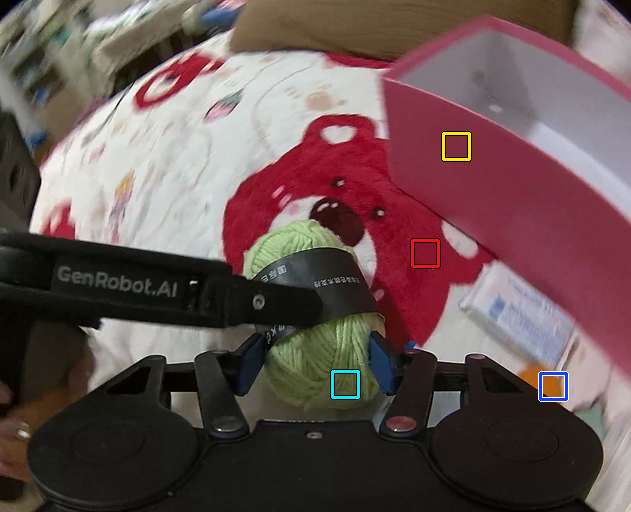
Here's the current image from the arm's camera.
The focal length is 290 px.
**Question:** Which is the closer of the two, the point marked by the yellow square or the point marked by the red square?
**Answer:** point marked by the yellow square

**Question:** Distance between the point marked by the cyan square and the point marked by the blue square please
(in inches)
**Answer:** 5.1

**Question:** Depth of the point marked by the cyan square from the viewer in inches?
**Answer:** 5.0

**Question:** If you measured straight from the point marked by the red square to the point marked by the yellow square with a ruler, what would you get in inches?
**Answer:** 3.5

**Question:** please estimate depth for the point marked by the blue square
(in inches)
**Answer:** 4.8

